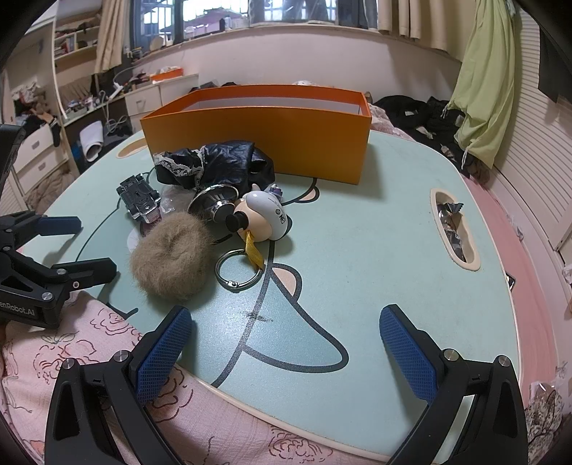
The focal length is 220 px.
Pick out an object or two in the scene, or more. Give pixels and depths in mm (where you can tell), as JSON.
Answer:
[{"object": "duck figure keychain", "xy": [263, 218], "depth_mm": 128}, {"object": "metal ring", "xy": [238, 267]}]

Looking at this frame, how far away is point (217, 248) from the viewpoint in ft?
0.472

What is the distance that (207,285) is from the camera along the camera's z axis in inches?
4.86

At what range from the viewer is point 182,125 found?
0.188 metres

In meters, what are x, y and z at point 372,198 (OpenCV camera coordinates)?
(0.075, -0.031, 0.184)

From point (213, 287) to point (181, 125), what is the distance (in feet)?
0.546

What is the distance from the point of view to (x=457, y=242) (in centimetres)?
14.8

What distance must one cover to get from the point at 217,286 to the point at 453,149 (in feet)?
4.040

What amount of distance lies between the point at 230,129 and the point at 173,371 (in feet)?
0.619

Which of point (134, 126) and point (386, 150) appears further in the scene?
point (134, 126)

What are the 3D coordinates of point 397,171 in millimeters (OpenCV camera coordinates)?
(122, -68, 220)

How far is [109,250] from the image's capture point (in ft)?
0.468

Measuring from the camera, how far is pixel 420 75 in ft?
2.987

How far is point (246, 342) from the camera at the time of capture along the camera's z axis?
10.0 centimetres

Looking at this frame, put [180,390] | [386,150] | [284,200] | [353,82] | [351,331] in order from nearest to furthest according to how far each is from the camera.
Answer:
1. [180,390]
2. [351,331]
3. [284,200]
4. [386,150]
5. [353,82]

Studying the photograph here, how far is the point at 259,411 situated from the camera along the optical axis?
75 mm

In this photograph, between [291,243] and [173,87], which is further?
[173,87]

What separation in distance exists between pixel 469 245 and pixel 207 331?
208 millimetres
